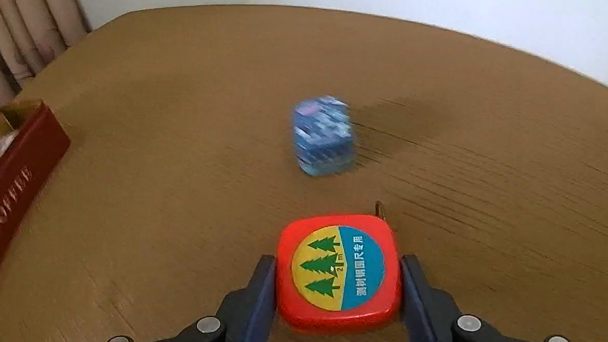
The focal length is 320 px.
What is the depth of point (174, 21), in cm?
37.0
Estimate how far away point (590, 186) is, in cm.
15.1
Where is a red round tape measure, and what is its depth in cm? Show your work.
Location: (338, 269)
Opposite edges: (276, 277), (399, 269)
Apparent span = √((399 - 276)² + (277 - 269)²) = 123 px
True span ≈ 4.2 cm
Depth = focal length × true span / apparent span = 320 × 4.2 / 123 = 10.9 cm
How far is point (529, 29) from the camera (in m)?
0.23
